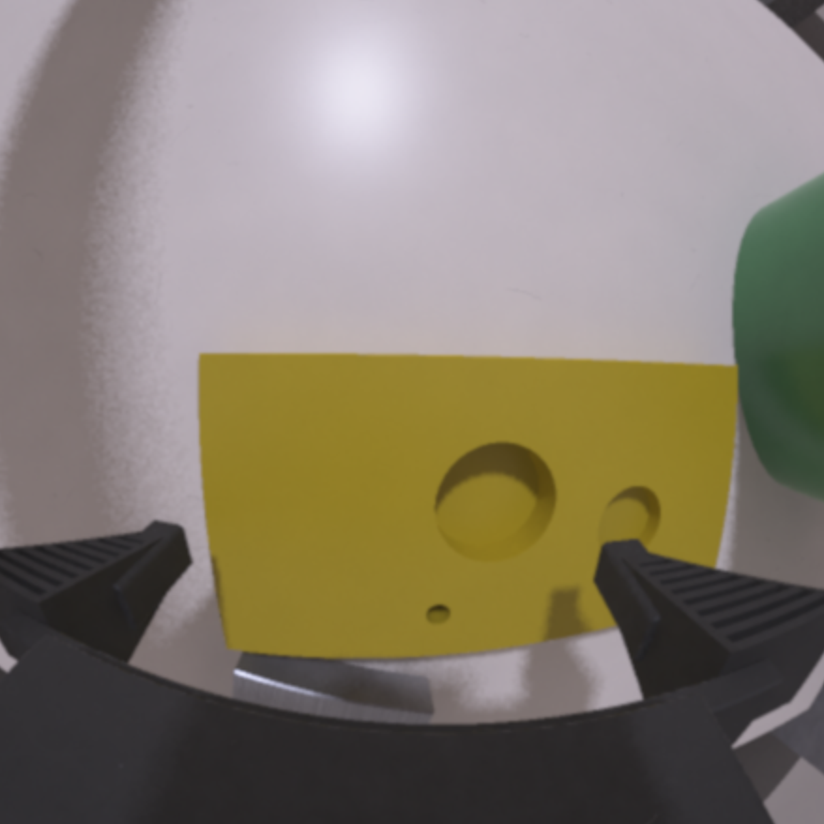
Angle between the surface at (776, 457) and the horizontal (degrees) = 84
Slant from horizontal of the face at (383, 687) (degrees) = 90
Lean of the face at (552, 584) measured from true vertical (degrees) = 90
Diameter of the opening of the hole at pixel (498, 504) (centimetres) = 4
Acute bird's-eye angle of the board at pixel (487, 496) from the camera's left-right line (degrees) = 1
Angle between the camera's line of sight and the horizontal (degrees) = 83
